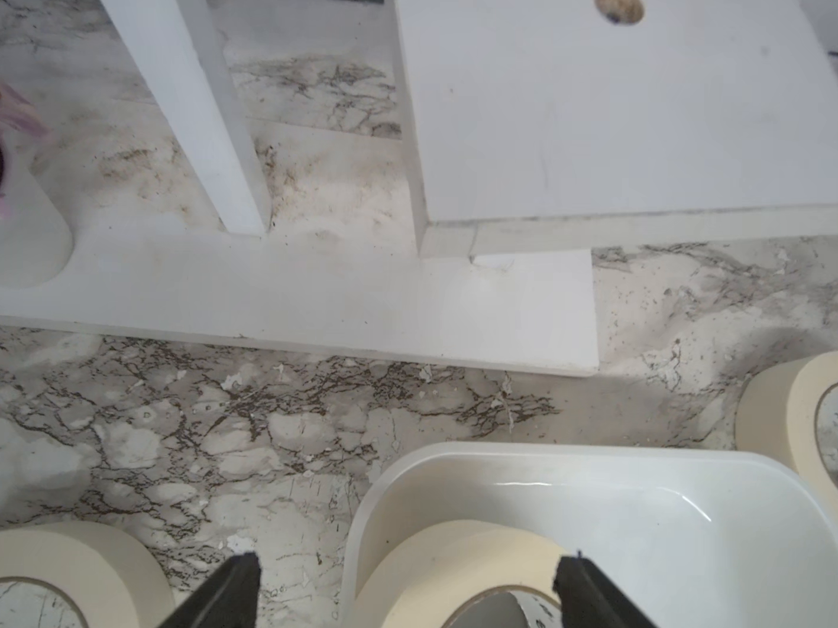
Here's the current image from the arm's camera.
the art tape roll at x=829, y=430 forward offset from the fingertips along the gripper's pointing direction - 16.0 centimeters
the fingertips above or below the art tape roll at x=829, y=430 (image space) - below
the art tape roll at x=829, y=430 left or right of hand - right
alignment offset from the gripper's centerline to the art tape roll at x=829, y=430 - 29.4 centimeters to the right, then 8.3 centimeters down
